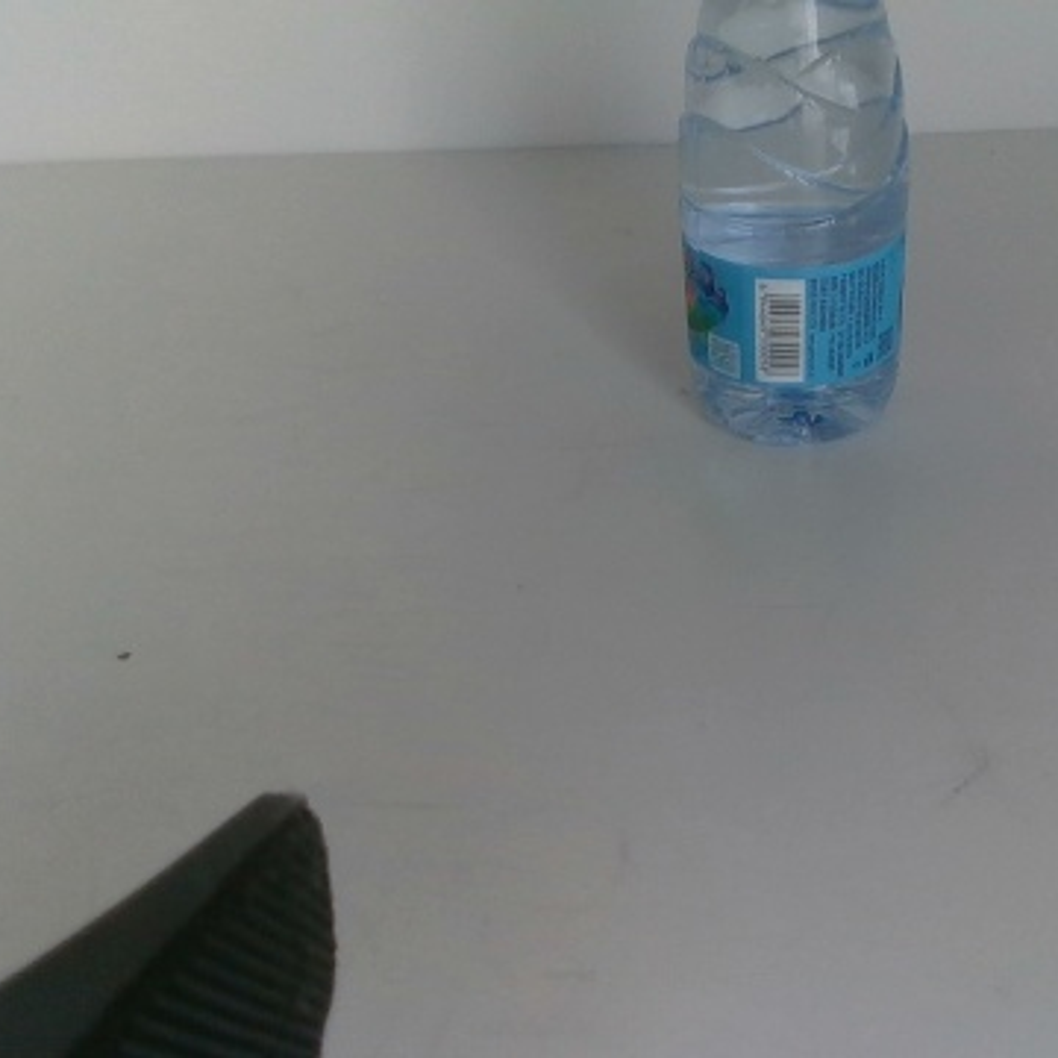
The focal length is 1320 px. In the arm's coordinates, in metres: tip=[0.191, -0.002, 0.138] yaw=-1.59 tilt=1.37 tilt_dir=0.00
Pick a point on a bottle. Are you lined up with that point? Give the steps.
Bottle: at (792, 218)
Where the gripper would land, going straight down: below the image
Gap right in the image: about 0.029 m
Gap up in the image: about 0.275 m
Image right, in the arm's axes = (cos(yaw), sin(yaw)) = (cos(-1.59), sin(-1.59)) = (-0.019, -1.000)
Image up, in the arm's axes = (-sin(yaw), cos(yaw)) = (1.000, -0.019)
Move = gap right * image right + gap up * image up = 0.029 * (-0.019, -1.000) + 0.275 * (1.000, -0.019) = (0.274, -0.034) m
New position = tip + move = (0.191, -0.002) + (0.274, -0.034) = (0.465, -0.036) m
Length of the move = sqrt(0.274^2 + (-0.034)^2) = 0.276 m
Lined up (within 0.02 m)? 0.276 >= 0.02, so no
